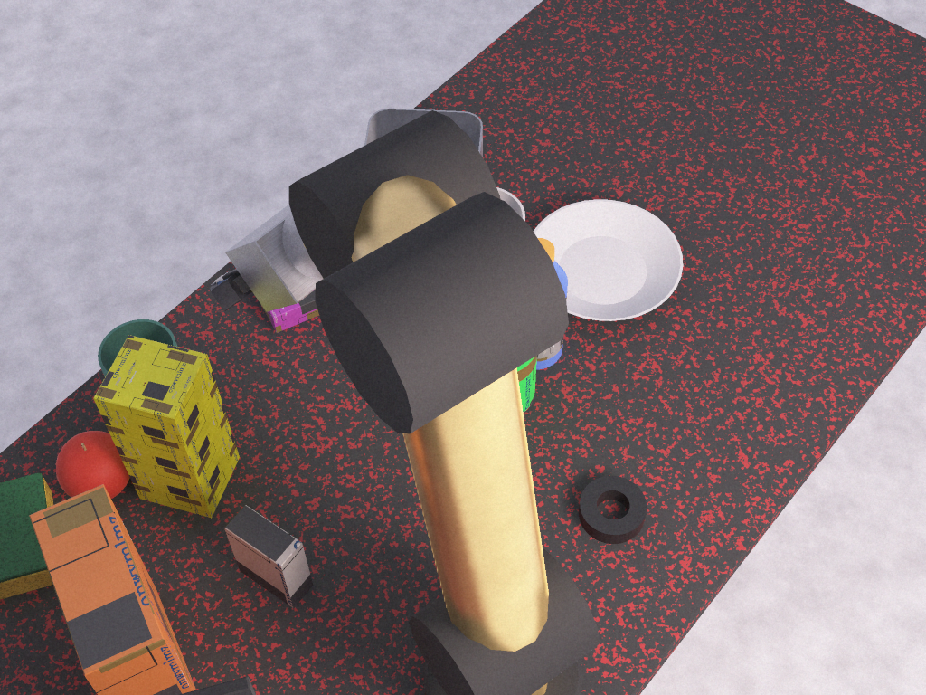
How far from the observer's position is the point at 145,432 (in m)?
1.141

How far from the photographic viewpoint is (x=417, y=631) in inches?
41.14

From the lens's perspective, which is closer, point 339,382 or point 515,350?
point 515,350

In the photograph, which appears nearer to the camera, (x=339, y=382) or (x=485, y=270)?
(x=485, y=270)

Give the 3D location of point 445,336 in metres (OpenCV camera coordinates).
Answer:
(-0.010, -0.006, 0.731)

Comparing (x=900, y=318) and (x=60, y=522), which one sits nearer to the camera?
(x=60, y=522)

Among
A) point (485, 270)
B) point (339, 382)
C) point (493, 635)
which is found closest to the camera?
point (485, 270)

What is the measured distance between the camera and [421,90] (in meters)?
2.652

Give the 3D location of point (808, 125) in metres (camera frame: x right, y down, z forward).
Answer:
(0.421, -0.270, 1.550)

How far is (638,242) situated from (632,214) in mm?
33

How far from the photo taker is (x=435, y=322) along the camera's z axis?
0.728 meters

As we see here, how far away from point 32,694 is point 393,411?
0.586 m

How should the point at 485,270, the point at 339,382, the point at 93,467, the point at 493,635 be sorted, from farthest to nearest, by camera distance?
the point at 339,382 > the point at 93,467 > the point at 493,635 > the point at 485,270

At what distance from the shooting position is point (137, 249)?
2414mm

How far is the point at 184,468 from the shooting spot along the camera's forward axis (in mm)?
1178

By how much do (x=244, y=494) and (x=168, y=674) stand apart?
280mm

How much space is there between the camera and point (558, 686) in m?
1.111

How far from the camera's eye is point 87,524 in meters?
1.022

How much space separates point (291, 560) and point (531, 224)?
522 mm

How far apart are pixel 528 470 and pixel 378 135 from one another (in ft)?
2.329

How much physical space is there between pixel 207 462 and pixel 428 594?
0.797 feet

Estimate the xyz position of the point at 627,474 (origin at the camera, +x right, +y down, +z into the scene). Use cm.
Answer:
(16.4, 12.7, 127.2)

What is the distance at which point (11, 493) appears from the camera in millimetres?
1229
